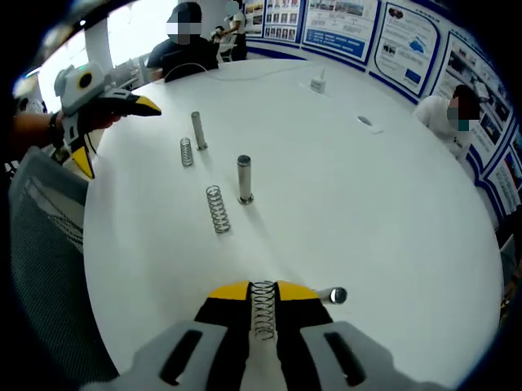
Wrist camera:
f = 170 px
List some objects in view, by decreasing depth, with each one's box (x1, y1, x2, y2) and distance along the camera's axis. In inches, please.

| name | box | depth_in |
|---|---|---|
| white power adapter | [310, 69, 325, 94] | 15.0 |
| silver metal pin | [191, 112, 208, 151] | 7.4 |
| silver metal pin | [237, 155, 254, 204] | 5.5 |
| silver metal pin | [316, 287, 347, 305] | 3.3 |

